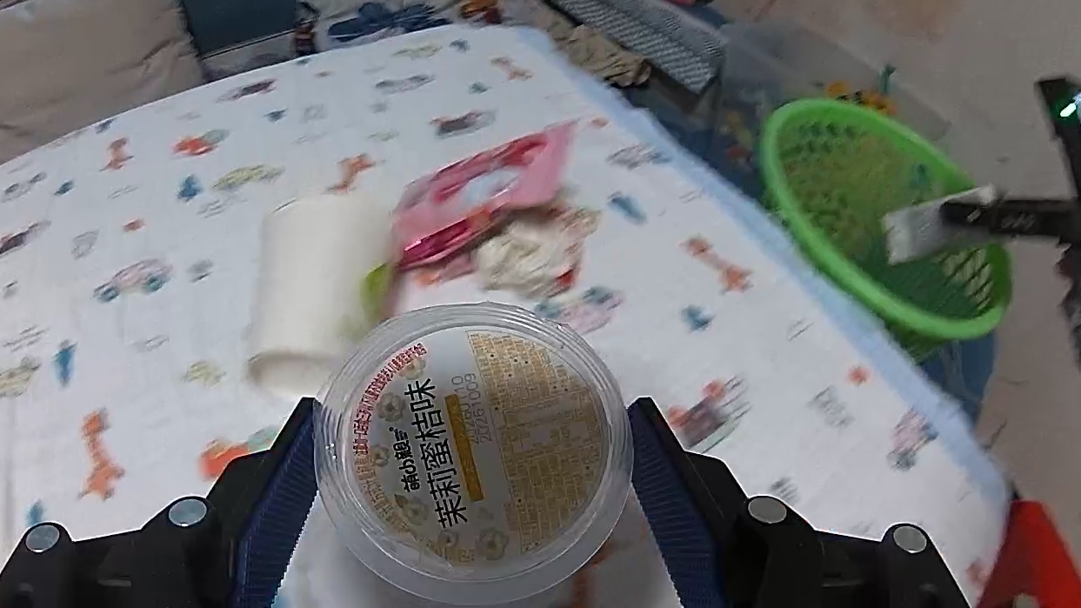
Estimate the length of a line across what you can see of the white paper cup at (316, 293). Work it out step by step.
Actual size ≈ 5.9 cm
Endpoints: (257, 287), (385, 302)
Size in pixels = √((385 - 257)² + (302 - 287)²) = 129 px
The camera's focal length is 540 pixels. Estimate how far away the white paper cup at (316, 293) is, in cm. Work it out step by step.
Depth = focal length · actual size / size in pixels = 540 · 5.9 / 129 = 24.7 cm
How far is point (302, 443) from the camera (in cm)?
10.1
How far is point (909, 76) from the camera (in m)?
0.734
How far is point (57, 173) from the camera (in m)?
0.367
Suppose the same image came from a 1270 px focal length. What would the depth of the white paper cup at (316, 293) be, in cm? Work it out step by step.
Depth = focal length · actual size / size in pixels = 1270 · 5.9 / 129 = 58.1 cm
